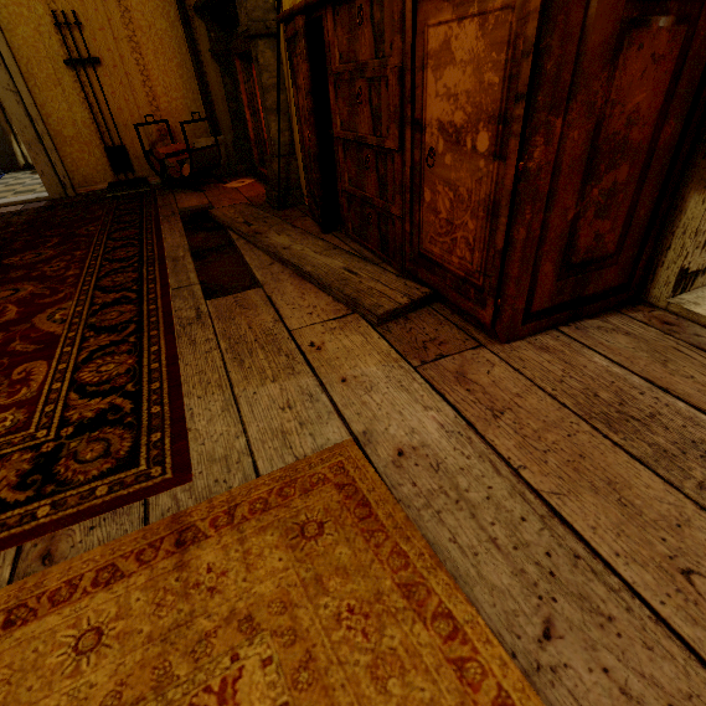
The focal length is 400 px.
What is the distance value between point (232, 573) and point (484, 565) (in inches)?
16.8

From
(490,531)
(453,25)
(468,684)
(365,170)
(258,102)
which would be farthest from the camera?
(258,102)

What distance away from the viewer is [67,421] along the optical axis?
1.03 meters

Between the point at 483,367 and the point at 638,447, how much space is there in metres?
0.39

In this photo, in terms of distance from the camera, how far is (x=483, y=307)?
4.03 feet

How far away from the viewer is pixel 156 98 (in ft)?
11.5

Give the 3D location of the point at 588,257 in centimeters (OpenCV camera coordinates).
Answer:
(67, -27, 115)

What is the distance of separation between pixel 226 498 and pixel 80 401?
611mm

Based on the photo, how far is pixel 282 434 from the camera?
37.3 inches

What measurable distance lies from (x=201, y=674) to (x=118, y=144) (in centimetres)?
419

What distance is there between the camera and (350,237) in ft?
6.85

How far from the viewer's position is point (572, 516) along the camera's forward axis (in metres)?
0.72

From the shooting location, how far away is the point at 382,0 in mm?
1299

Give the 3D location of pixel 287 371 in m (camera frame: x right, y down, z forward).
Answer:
(-0.19, 0.06, 1.16)

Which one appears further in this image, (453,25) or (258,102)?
(258,102)

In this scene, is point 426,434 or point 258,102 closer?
point 426,434

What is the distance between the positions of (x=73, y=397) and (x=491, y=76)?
137cm

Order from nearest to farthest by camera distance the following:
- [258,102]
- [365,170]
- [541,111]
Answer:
[541,111] → [365,170] → [258,102]

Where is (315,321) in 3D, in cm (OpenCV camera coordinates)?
(-13, -11, 139)

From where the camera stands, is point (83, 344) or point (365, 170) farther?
point (365, 170)

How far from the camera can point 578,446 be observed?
855 millimetres

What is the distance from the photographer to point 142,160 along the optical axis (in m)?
3.67

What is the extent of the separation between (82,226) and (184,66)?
1.84 metres
